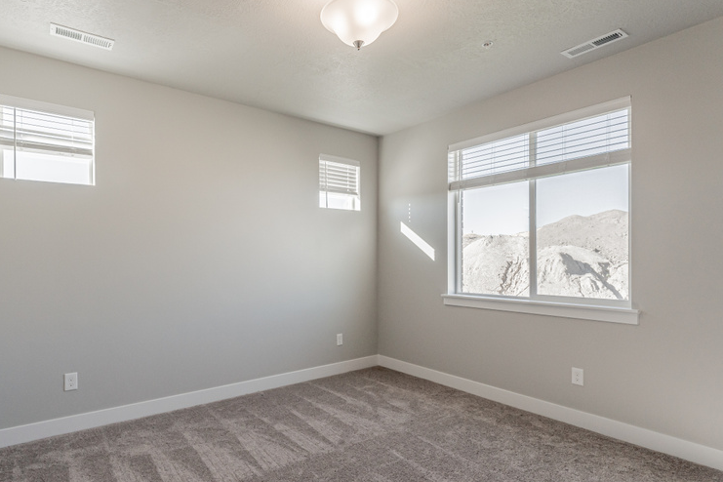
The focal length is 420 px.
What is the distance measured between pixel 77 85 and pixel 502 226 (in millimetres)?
3729

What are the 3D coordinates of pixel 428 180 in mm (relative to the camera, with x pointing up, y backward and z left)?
(639, -4614, -686)

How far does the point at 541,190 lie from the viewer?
3.79 m

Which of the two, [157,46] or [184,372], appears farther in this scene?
[184,372]

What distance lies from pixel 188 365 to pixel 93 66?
2.51 m

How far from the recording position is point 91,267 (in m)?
3.02

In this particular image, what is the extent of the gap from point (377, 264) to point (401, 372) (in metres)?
1.28

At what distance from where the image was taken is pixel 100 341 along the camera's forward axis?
9.95 ft

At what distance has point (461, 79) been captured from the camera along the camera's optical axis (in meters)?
3.60

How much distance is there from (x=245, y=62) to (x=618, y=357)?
136 inches

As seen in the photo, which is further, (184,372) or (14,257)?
(184,372)

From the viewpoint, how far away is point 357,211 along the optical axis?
16.3ft

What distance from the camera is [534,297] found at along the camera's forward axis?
12.4 ft

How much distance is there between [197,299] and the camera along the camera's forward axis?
3.59m

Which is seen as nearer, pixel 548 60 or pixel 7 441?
pixel 7 441

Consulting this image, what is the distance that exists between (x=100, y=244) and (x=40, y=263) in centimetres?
42

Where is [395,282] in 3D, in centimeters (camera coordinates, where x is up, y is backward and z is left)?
(-49, -492, -37)

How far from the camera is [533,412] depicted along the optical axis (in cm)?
360

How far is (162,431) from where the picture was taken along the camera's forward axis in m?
2.93

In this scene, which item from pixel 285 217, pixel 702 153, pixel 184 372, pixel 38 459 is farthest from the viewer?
pixel 285 217

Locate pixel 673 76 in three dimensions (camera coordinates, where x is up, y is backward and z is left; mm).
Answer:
(1062, -3039, -2007)

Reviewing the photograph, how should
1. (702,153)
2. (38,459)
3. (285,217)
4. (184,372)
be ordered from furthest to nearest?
(285,217), (184,372), (702,153), (38,459)

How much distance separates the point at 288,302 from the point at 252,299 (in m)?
0.42
